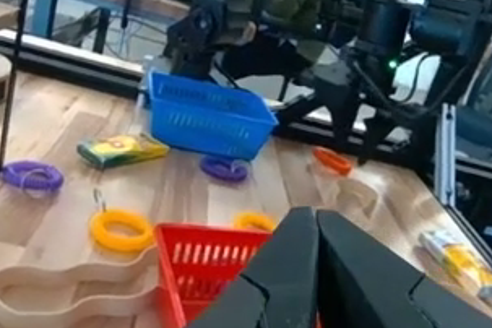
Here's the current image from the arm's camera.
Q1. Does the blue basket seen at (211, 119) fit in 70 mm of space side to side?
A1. No

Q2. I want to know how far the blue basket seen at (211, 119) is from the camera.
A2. 61.3 cm

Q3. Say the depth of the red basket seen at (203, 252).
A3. 37.9 cm

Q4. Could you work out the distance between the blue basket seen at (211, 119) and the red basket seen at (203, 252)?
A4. 25.9 cm

